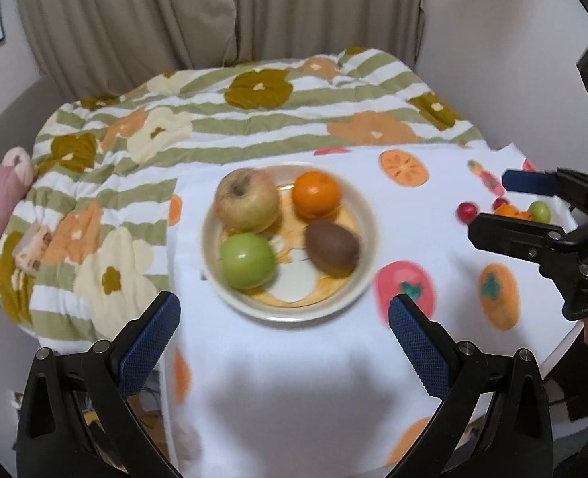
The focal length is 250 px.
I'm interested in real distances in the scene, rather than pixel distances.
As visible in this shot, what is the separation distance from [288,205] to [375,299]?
153 mm

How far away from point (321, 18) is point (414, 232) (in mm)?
1237

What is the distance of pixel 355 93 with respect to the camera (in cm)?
73.6

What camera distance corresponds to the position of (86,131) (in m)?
0.677

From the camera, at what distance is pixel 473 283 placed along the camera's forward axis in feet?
0.823

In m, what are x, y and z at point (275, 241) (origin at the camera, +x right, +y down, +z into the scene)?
(-0.021, 0.003, 0.280)

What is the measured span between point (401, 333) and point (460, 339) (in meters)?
0.202

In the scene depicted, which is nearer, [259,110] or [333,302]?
[333,302]

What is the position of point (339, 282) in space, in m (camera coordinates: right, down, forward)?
(0.048, 0.045, 0.253)

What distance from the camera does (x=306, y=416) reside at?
0.188m

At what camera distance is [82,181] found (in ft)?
1.913

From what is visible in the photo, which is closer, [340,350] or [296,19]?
[340,350]

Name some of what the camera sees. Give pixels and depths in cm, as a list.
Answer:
- plate (367,235): 26.8 cm

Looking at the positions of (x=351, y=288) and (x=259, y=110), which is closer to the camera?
(x=351, y=288)

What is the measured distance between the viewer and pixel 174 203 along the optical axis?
31.4cm

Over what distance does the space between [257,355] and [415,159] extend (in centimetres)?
36.8

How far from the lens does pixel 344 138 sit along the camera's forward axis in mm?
651

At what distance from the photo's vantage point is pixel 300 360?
21.9cm
